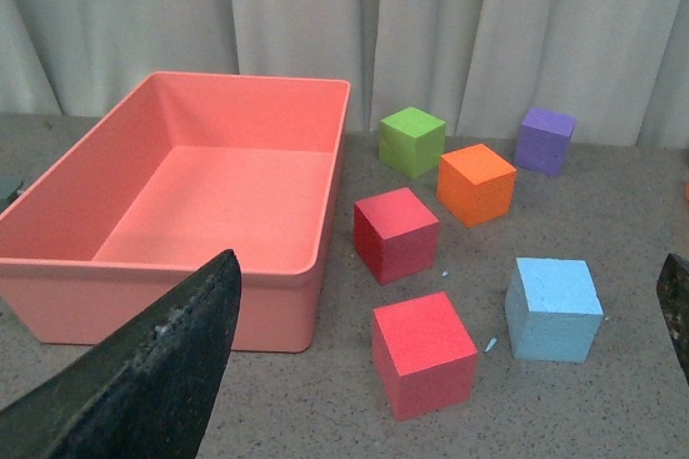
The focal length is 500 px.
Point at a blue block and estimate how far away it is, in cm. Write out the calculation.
Position in the image: (553, 307)
Edges: (551, 360), (556, 259)
Size in the image = √((556 − 551)² + (360 − 259)²) = 101 px
Physical size ≈ 8.4 cm
Distance = focal length × physical size ÷ size in the image = 500 × 8.4 ÷ 101 = 41.6 cm
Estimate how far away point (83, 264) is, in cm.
34.6
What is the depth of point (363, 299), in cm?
46.6
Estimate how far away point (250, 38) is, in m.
0.67
